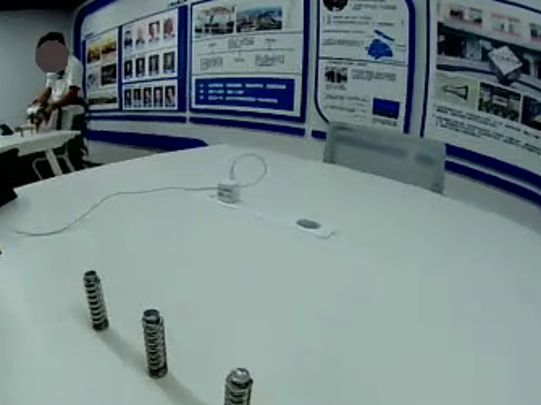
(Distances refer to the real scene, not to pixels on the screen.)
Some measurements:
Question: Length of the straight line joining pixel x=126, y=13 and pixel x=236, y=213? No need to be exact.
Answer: 3.77 m

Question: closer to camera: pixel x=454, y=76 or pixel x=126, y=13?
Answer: pixel x=454, y=76

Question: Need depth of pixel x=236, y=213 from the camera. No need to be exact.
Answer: 0.59 m

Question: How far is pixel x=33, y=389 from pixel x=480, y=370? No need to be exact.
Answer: 0.40 m

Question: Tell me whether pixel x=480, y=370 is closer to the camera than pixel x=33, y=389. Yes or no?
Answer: no

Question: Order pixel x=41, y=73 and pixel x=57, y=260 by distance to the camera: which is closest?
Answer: pixel x=57, y=260

